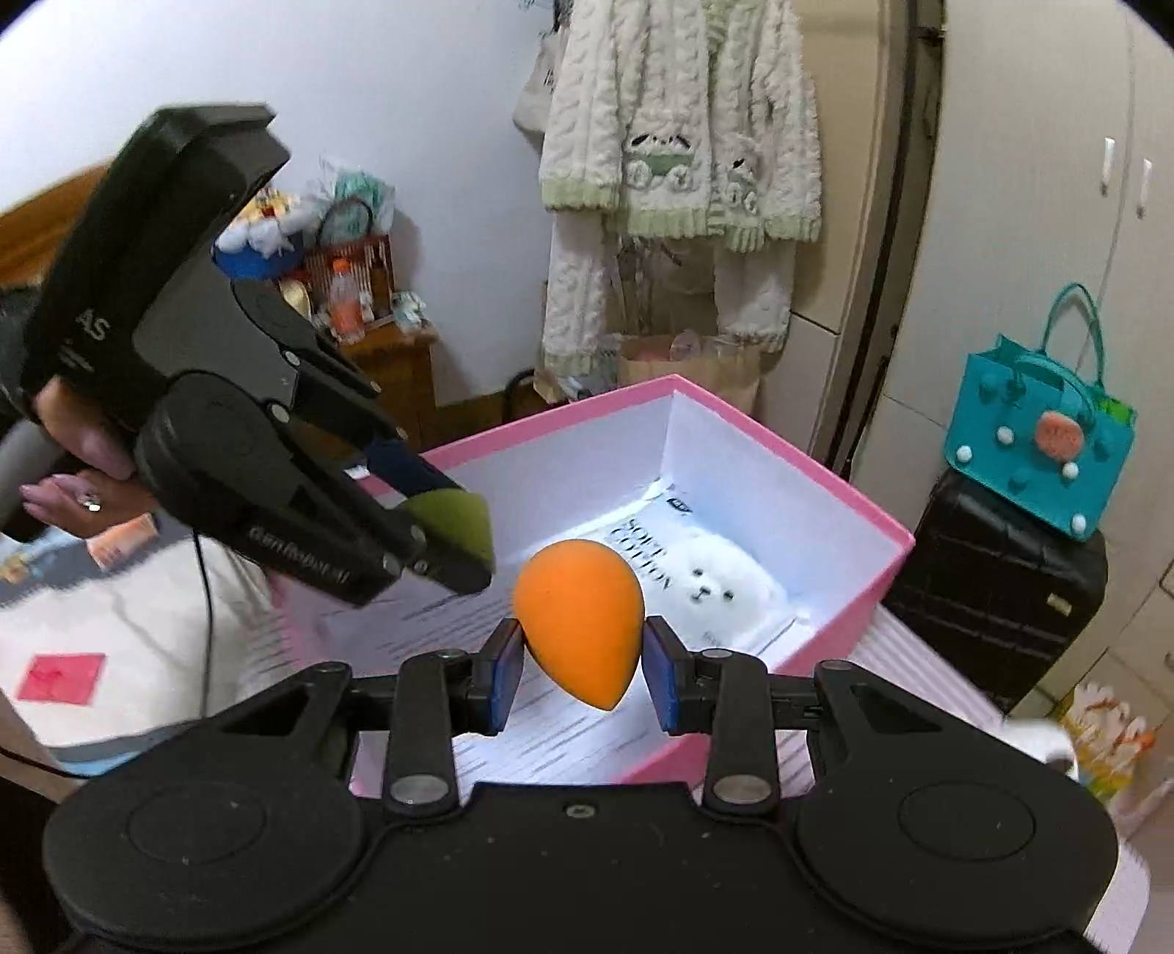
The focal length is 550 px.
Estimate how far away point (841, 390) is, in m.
1.203
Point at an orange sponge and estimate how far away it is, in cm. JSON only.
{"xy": [577, 594], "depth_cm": 14.4}
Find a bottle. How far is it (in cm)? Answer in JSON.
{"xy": [344, 289], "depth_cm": 98.1}
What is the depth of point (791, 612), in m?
0.340
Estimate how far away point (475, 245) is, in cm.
138.2
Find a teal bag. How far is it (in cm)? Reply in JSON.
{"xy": [1041, 435], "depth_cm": 56.1}
